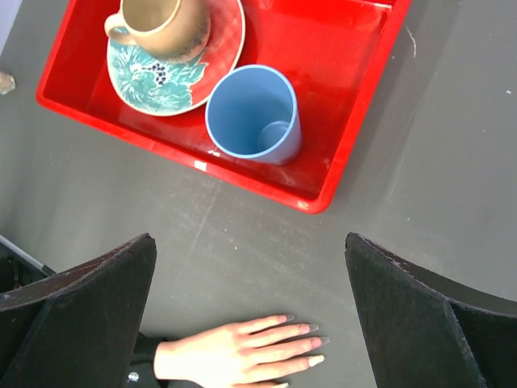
**Would a small leftward shift of the gripper, as seen by the wrist camera, take it toward or away from the nails?**
Away from.

**When a scanner sweeps this picture from top to bottom, does it reach the nails earlier than the smooth blue cup?**
No.

